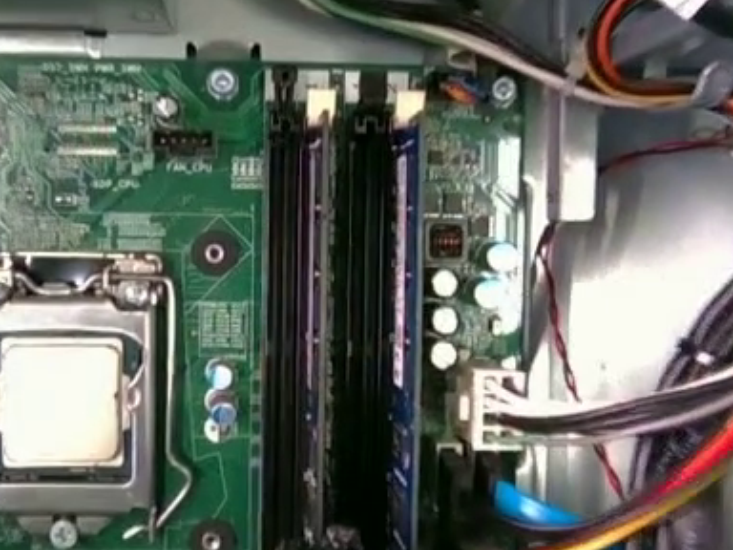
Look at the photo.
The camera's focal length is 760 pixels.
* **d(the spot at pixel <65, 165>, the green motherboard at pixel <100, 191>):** 0.4 inches
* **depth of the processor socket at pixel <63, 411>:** 7.1 inches
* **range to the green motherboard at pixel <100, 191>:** 7.4 inches
